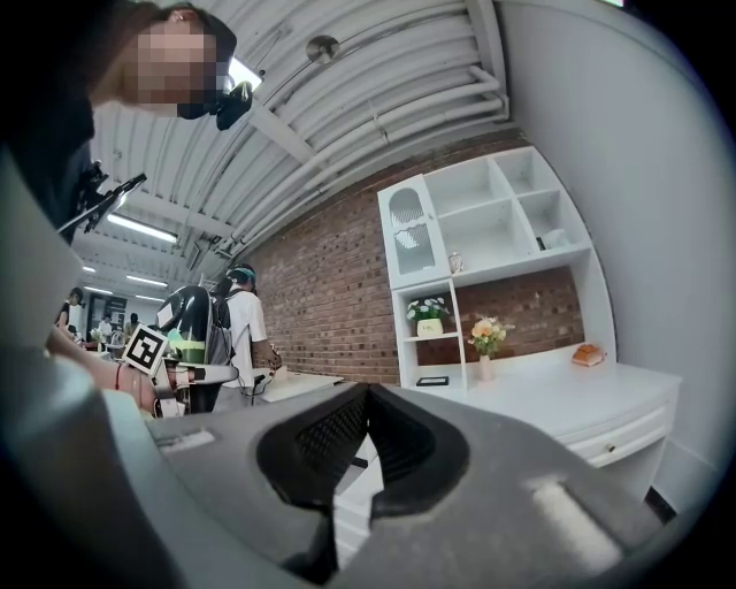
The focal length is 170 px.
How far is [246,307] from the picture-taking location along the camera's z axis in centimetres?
81.7

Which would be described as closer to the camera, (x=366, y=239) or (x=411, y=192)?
(x=411, y=192)

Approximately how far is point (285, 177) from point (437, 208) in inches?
72.73

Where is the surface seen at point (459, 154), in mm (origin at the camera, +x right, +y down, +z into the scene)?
(755, -1201, 1129)

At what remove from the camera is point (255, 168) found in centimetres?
152.7

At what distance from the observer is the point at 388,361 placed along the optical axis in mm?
1156

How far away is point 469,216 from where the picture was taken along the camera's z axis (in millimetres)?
799

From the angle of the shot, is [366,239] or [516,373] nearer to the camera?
[516,373]

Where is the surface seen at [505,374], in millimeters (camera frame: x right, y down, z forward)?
(687, 391, 709)

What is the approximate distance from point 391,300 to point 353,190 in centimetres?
122.6

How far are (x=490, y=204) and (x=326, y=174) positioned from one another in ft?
4.708

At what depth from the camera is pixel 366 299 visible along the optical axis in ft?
4.321

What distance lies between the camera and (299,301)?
5.531 ft

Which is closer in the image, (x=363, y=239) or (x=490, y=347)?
(x=490, y=347)

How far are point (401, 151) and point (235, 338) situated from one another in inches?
76.77

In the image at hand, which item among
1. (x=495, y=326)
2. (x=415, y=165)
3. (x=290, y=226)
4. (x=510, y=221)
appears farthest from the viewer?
(x=290, y=226)

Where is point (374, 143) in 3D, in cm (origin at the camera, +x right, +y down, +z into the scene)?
(3.9, -128.9, 117.8)

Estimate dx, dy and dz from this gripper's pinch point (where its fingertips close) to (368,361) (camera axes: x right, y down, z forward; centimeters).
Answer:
(-0.1, 41.6, 111.7)

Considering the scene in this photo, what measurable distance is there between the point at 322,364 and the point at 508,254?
157.3 centimetres

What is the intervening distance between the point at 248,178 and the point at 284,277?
1.336 m

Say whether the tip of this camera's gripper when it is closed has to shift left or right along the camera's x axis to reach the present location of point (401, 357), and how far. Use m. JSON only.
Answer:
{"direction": "right", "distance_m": 0.161}

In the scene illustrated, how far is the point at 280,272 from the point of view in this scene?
1.954 meters

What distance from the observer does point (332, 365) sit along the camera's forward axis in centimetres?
137.1

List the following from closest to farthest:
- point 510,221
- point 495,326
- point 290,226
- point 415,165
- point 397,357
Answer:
point 495,326, point 510,221, point 397,357, point 415,165, point 290,226

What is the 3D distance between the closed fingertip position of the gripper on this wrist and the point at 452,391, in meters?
0.749

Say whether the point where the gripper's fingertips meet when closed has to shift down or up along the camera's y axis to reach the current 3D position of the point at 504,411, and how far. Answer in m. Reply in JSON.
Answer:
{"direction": "down", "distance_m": 0.301}

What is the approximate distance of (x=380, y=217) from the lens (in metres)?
1.386
